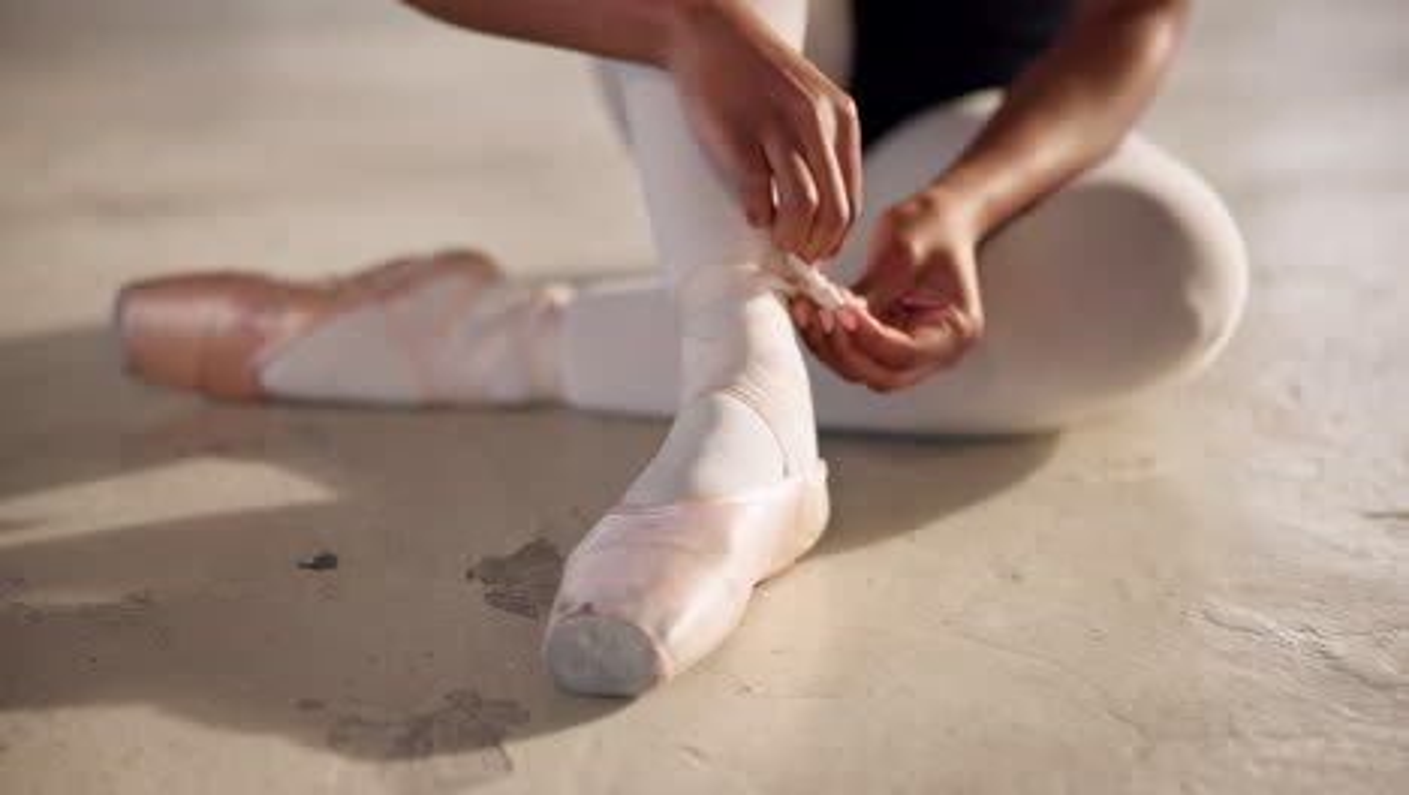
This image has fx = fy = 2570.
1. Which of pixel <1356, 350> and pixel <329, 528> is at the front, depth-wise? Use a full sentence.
For pixel <1356, 350> versus pixel <329, 528>, closer to the camera is pixel <329, 528>.
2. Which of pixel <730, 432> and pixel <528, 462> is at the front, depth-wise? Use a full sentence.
For pixel <730, 432> versus pixel <528, 462>, closer to the camera is pixel <730, 432>.
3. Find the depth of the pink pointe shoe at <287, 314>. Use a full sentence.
Looking through the camera, the pink pointe shoe at <287, 314> is about 1.69 m away.
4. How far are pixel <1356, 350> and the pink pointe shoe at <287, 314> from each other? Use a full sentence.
The segment joining pixel <1356, 350> and the pink pointe shoe at <287, 314> has a length of 0.72 m.
